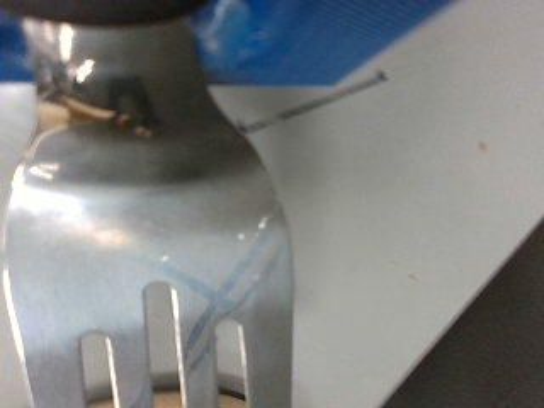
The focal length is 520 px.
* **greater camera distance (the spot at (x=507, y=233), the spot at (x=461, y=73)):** the spot at (x=507, y=233)
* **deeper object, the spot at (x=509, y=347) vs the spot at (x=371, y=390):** the spot at (x=509, y=347)
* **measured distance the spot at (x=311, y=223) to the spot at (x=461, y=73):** 6.4 cm
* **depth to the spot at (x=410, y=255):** 18.5 cm
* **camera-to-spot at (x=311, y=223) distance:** 16.8 cm
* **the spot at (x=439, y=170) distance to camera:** 17.1 cm
